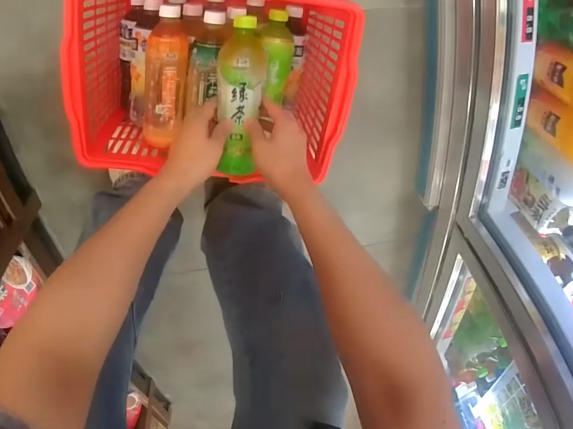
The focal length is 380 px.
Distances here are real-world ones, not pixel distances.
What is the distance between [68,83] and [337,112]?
38.8 centimetres

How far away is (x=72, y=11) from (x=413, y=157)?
755 millimetres

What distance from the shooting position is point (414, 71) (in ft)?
2.333

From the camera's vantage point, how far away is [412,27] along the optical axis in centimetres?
65.1

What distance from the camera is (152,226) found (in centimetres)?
35.1

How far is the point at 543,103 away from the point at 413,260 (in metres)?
0.636

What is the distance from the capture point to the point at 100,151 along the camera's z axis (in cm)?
55.2

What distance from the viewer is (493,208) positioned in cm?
69.1

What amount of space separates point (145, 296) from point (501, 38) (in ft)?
2.207

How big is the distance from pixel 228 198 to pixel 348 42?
1.201 feet

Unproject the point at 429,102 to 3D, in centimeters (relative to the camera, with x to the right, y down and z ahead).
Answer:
(29.6, -21.8, 70.7)

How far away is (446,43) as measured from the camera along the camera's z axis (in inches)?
23.43

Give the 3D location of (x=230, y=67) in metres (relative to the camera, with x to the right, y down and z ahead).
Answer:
(-0.069, -0.185, 0.447)

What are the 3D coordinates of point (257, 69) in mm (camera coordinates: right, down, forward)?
(-36, -191, 473)

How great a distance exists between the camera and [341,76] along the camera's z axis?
490mm

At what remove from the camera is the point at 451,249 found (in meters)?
0.795

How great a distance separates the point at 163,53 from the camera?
0.465 m
